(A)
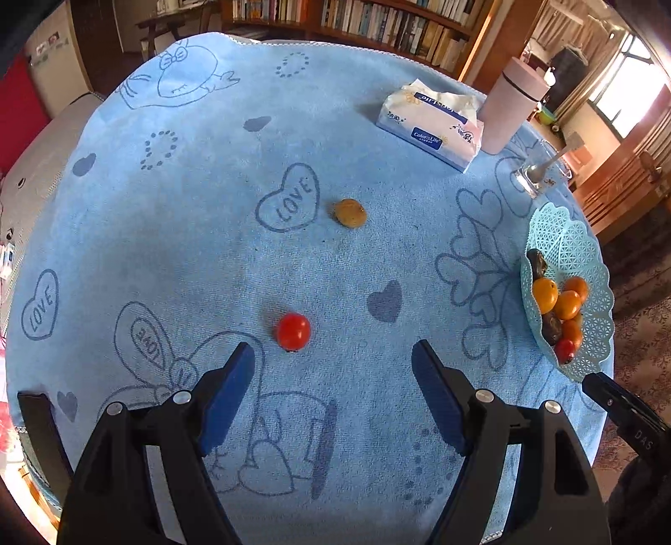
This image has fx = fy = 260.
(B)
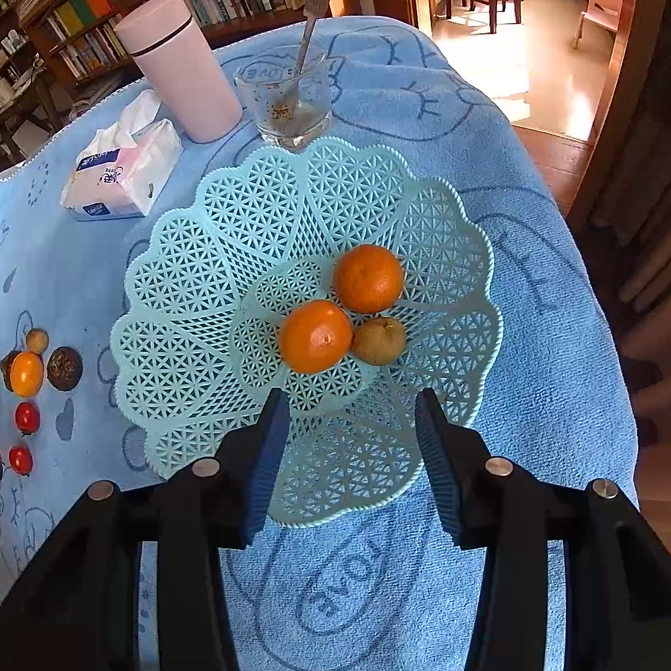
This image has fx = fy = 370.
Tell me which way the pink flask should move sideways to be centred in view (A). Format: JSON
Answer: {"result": "left"}
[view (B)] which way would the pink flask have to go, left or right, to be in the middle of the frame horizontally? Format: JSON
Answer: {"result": "right"}
